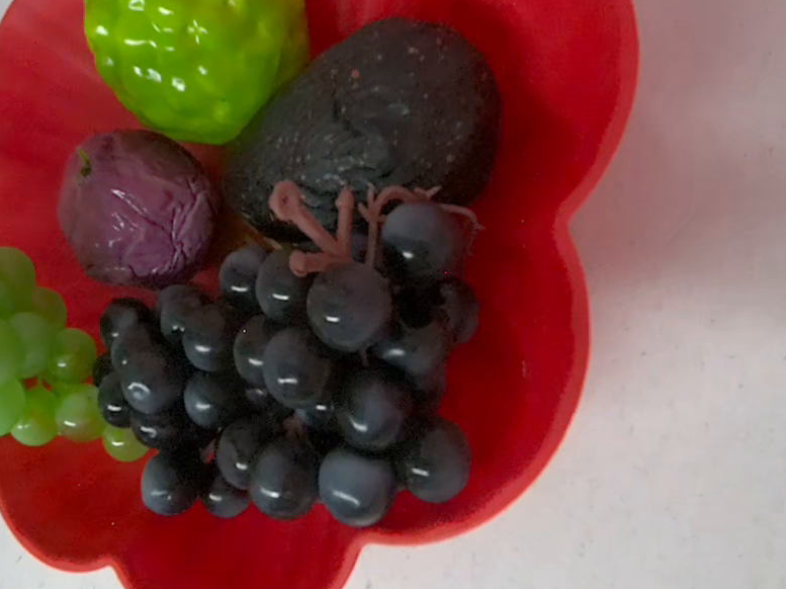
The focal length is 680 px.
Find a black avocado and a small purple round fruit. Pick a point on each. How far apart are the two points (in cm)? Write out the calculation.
Black avocado: at (366, 113), depth ≈ 19.0 cm
Small purple round fruit: at (139, 208), depth ≈ 23.4 cm
Gap in the image plane ≈ 7.8 cm
Depth gap = 23.4 - 19.0 = 4.4 cm
Distance = √(gap in the image plane² + depth gap²) = √(7.8² + 4.4²) = 9.0 cm
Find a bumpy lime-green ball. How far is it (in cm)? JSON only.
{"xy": [195, 13], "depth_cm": 21.3}
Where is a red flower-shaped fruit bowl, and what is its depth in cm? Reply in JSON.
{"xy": [553, 85], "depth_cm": 18.3}
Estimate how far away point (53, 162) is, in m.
0.305
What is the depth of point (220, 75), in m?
0.220
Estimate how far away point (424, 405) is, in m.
0.173
